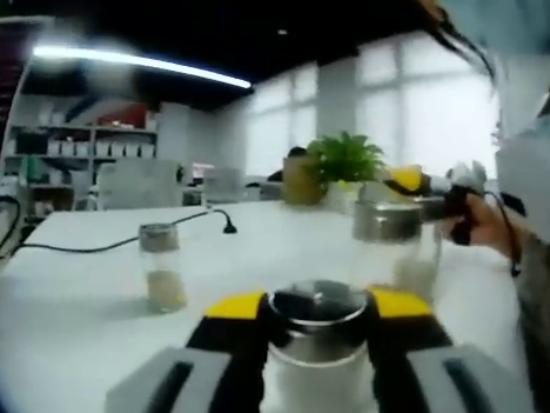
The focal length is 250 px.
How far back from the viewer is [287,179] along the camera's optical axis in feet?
4.227

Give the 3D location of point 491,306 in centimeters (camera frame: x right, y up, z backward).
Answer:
(23.4, -12.3, -17.7)

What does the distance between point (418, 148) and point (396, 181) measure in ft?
7.905

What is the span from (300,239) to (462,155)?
228.4 cm

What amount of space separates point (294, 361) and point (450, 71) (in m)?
2.888

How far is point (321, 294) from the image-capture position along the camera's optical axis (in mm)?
107

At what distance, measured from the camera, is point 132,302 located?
23.5 cm

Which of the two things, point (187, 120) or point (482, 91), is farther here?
point (187, 120)

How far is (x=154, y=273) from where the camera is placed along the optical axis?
22.6cm

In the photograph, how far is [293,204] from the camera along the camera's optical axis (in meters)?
1.284

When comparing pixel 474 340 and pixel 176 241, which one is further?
pixel 176 241

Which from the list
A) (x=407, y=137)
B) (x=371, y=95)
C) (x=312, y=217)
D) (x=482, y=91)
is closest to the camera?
(x=312, y=217)

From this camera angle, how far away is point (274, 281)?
1.078 feet

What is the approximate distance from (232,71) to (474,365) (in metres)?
4.630

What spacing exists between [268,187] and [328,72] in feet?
6.910

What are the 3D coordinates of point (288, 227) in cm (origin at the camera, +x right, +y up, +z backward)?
(3.8, -6.0, -69.8)

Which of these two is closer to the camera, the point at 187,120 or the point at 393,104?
the point at 393,104

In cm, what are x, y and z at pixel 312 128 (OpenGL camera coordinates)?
(52.1, 112.5, -340.2)

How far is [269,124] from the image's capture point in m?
4.112

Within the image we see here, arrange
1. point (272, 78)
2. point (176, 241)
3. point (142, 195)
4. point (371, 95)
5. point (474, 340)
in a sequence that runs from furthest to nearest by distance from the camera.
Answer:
point (272, 78), point (371, 95), point (142, 195), point (176, 241), point (474, 340)

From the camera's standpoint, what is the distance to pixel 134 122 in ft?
14.112

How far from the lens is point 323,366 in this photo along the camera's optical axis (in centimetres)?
8.5

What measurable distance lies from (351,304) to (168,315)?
0.678 ft
